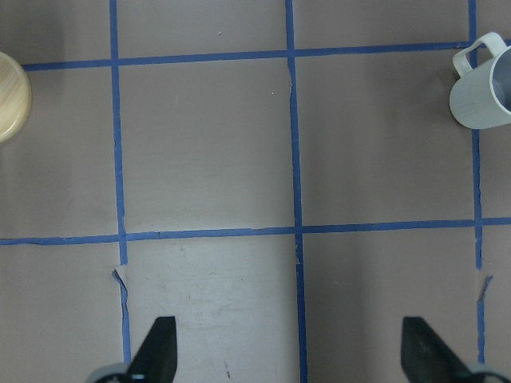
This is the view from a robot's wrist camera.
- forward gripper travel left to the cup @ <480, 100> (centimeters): 27.9
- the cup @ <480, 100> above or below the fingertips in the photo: above
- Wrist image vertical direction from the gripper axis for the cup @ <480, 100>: up
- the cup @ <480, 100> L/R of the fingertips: right
